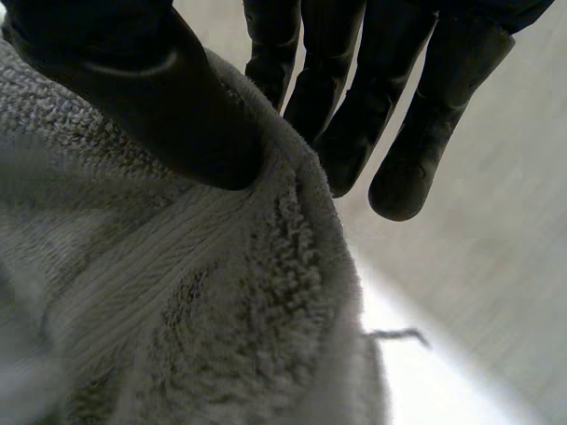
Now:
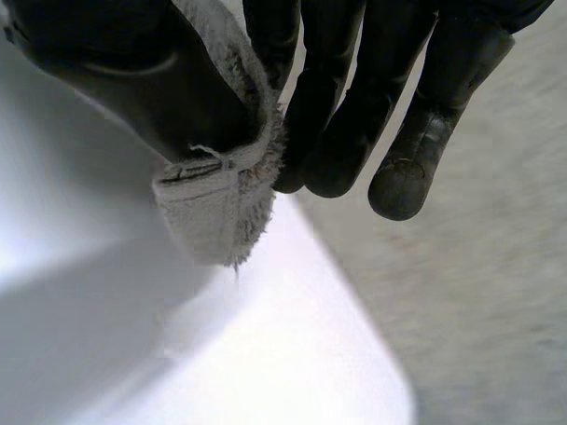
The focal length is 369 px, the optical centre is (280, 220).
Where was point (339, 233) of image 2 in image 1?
[407, 291]
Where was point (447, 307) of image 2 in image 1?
[542, 343]
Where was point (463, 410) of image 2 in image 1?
out of view
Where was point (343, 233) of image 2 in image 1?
[411, 290]
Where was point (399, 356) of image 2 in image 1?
[506, 406]
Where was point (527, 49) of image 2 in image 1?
[544, 83]
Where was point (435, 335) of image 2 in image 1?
[539, 375]
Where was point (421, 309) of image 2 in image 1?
[515, 351]
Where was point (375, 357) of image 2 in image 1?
[483, 414]
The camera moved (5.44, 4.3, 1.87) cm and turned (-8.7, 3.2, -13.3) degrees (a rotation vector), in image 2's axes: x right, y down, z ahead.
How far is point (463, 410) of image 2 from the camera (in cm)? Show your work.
In image 1: out of view, so can't triangulate
Estimated depth ≈ 57.5 cm
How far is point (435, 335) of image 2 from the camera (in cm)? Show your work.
In image 1: (539, 375)
Lens distortion: small
With the camera's turn undone = (539, 375) rotated by (8.7, -3.2, 13.3) degrees = (464, 356)
Disparity in x = 464 - 435 = 29 px
Pixels from centre = 464 - 280 = 184 px
Depth = (focal length * move right - pixels from centre * move ahead) / disparity = (369 * 5.44 - 184 * 1.87) / 29 = (2007.36 - 344.08) / 29 = 1663.28 / 29 = 57.4 cm
